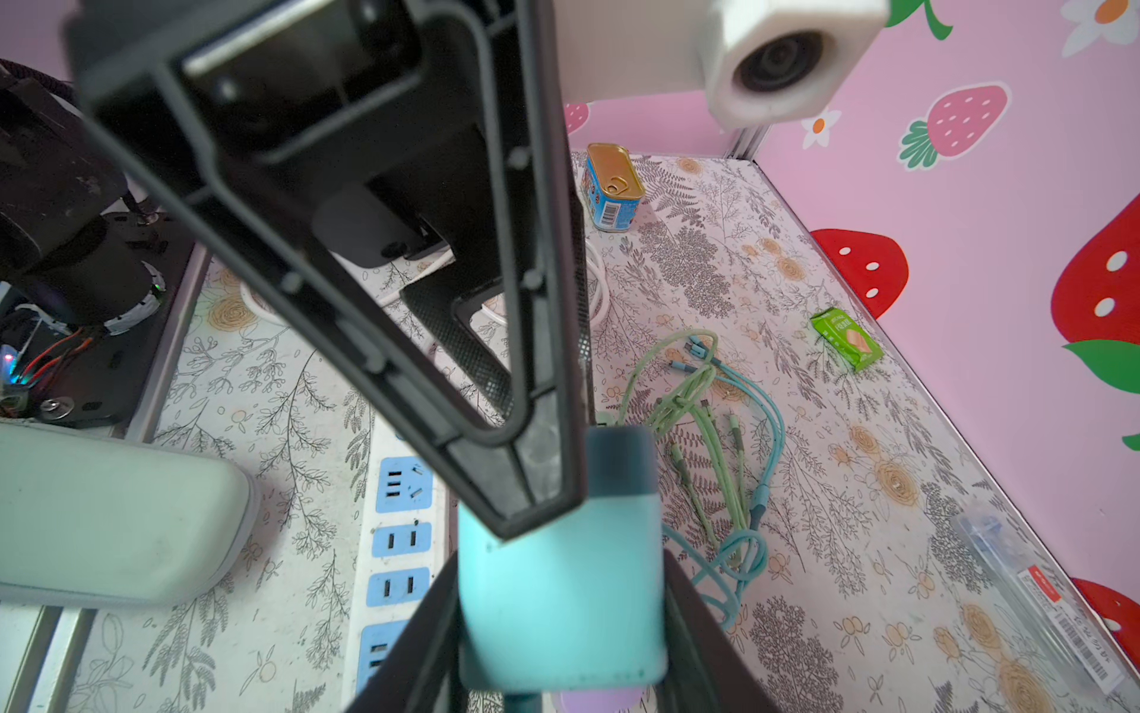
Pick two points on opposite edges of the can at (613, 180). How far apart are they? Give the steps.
Real size ≈ 10.8 cm
Edge pixels: (613, 144), (613, 231)
Size in the image = 231 − 144 = 87 px
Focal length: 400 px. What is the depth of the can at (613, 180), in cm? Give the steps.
Depth = focal length × real size / size in the image = 400 × 10.8 / 87 = 49.7 cm
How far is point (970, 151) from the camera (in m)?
0.426
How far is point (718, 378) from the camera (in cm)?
39.5
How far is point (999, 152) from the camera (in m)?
0.405
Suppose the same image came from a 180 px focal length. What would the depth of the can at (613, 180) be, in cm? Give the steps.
Depth = focal length × real size / size in the image = 180 × 10.8 / 87 = 22.3 cm
